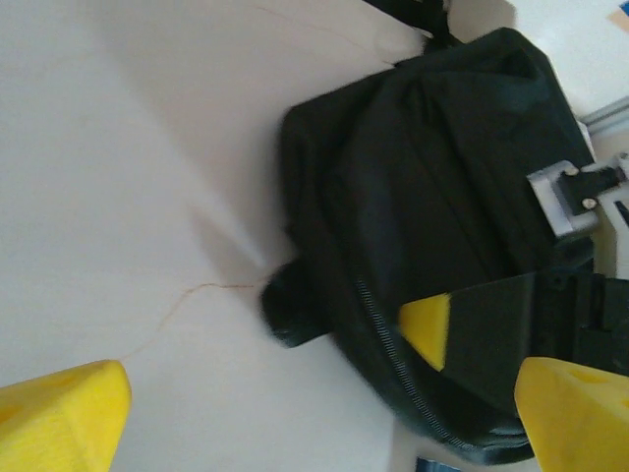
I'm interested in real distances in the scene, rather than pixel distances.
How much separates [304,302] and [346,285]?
0.139 ft

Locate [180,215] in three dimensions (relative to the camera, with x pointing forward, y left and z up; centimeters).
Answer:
(21.8, 7.6, 1.1)

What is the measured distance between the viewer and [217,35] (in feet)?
0.88

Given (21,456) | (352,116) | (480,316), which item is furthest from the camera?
(352,116)

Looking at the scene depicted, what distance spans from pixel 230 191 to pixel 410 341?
0.14 metres

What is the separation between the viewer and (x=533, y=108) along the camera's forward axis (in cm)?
35.9

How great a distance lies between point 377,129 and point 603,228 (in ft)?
0.48

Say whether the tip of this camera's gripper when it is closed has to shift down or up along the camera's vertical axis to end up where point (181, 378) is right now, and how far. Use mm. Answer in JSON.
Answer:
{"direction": "down", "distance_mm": 37}

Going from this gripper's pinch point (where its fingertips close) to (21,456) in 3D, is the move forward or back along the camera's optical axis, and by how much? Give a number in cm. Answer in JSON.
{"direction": "back", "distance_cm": 3.0}

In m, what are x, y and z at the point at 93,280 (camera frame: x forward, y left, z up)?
(0.185, 0.107, -0.022)

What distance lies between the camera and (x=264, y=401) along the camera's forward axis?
0.22 meters

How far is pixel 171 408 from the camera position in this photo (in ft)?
0.62

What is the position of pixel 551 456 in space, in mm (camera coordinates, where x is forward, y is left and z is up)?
(81, -50, -47)

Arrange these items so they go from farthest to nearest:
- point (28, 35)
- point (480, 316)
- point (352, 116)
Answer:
1. point (352, 116)
2. point (28, 35)
3. point (480, 316)

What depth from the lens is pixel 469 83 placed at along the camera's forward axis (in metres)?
0.33

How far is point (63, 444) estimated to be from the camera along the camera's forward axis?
0.238 ft

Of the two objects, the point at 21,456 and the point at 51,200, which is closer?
the point at 21,456

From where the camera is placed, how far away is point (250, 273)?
23.2 centimetres

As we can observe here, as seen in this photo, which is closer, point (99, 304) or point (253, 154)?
point (99, 304)

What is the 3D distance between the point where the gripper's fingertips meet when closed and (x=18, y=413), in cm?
6.0

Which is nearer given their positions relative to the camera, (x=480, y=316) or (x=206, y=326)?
(x=480, y=316)

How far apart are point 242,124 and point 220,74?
3.8 centimetres

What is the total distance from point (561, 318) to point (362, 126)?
161mm

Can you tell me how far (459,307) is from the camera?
0.577ft

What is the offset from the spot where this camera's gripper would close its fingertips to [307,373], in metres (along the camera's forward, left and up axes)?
(0.142, 0.006, -0.049)

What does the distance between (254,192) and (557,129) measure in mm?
305

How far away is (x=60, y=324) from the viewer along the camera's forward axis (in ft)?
0.57
